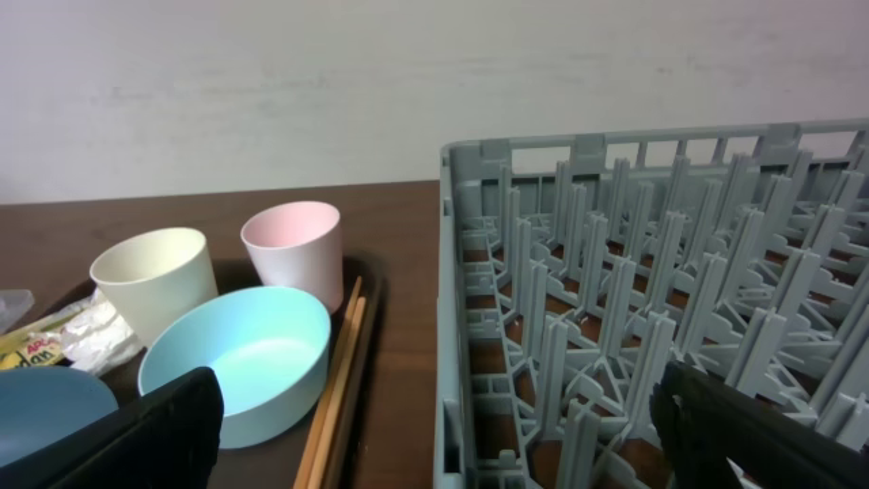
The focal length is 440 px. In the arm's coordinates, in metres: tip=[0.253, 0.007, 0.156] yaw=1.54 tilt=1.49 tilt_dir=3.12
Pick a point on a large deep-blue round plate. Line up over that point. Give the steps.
Large deep-blue round plate: at (56, 398)
Going straight down, the gripper lands: below the image
Gap right in the image ≈ -0.244 m
Gap up in the image ≈ 0.122 m
Image right, in the arm's axes = (cos(yaw), sin(yaw)) = (cos(1.54), sin(1.54)) = (0.031, 1.000)
Image up, in the arm's axes = (-sin(yaw), cos(yaw)) = (-1.000, 0.031)
Move = gap right × image right + gap up × image up = -0.244 × (0.031, 1.000) + 0.122 × (-1.000, 0.031) = (-0.130, -0.240) m
Target = tip + move = (0.253, 0.007) + (-0.130, -0.240) = (0.123, -0.233) m
Distance to move = √((-0.130)² + (-0.240)²) = 0.273 m
Lined up to begin with (within 0.02 m)? 0.273 ≥ 0.02, so no
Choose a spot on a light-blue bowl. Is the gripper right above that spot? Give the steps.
Light-blue bowl: at (254, 333)
Going straight down, the gripper lands: below the image
Gap right in the image ≈ -0.148 m
Gap up in the image ≈ 0.192 m
Image right, in the arm's axes = (cos(yaw), sin(yaw)) = (cos(1.54), sin(1.54)) = (0.031, 1.000)
Image up, in the arm's axes = (-sin(yaw), cos(yaw)) = (-1.000, 0.031)
Move = gap right × image right + gap up × image up = -0.148 × (0.031, 1.000) + 0.192 × (-1.000, 0.031) = (-0.197, -0.142) m
Target = tip + move = (0.253, 0.007) + (-0.197, -0.142) = (0.056, -0.135) m
Distance to move = √((-0.197)² + (-0.142)²) = 0.243 m
Lined up (within 0.02 m)? 0.243 ≥ 0.02, so no
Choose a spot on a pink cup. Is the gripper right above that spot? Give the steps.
Pink cup: at (308, 245)
Going straight down, the gripper lands: below the image
Gap right in the image ≈ -0.098 m
Gap up in the image ≈ 0.215 m
Image right, in the arm's axes = (cos(yaw), sin(yaw)) = (cos(1.54), sin(1.54)) = (0.031, 1.000)
Image up, in the arm's axes = (-sin(yaw), cos(yaw)) = (-1.000, 0.031)
Move = gap right × image right + gap up × image up = -0.098 × (0.031, 1.000) + 0.215 × (-1.000, 0.031) = (-0.218, -0.091) m
Target = tip + move = (0.253, 0.007) + (-0.218, -0.091) = (0.035, -0.084) m
Distance to move = √((-0.218)² + (-0.091)²) = 0.236 m
Lined up (within 0.02 m)? 0.236 ≥ 0.02, so no
